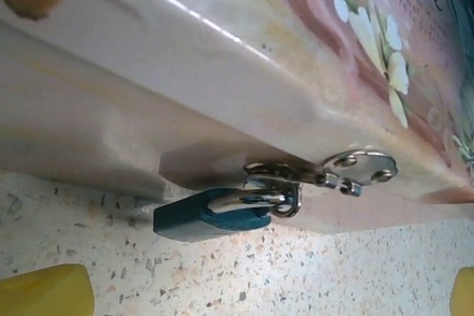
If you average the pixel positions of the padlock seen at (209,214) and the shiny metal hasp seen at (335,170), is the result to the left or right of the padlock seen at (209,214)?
right
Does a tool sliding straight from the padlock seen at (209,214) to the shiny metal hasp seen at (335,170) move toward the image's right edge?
yes
